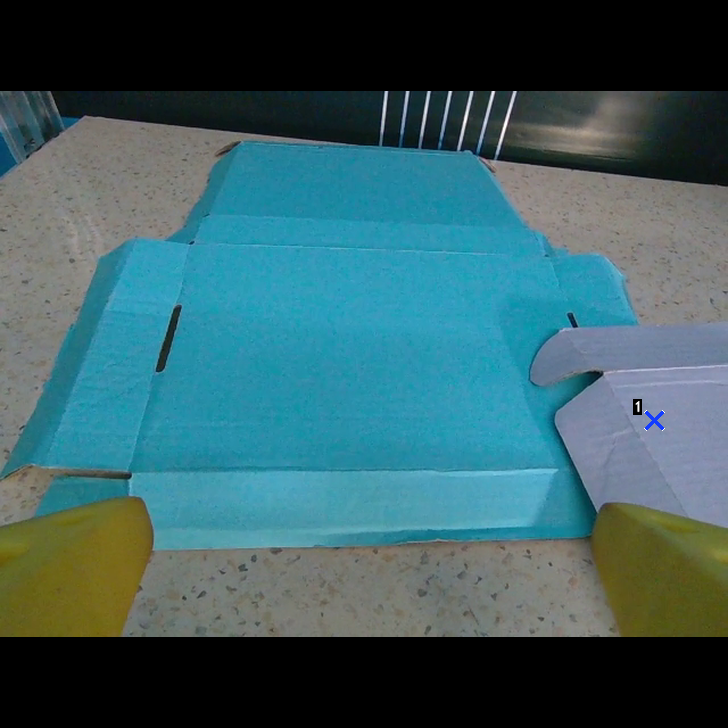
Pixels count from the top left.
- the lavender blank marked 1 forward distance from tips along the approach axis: 3 inches
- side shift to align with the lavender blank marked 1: right: 5 inches
